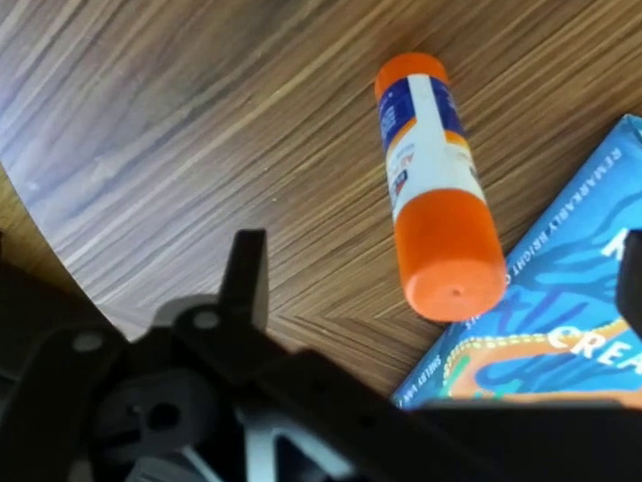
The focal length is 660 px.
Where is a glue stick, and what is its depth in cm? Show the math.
Position in the image: (426, 151)
Edges: (390, 194), (478, 180)
Apparent size = √((478 − 390)² + (194 − 180)²) = 89 px
Actual size ≈ 2.6 cm
Depth = focal length × actual size / apparent size = 660 × 2.6 / 89 = 19.3 cm
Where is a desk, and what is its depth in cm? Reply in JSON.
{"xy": [126, 98], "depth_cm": 25.7}
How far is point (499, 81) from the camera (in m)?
0.254
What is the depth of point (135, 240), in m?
0.304
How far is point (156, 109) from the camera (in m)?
0.260
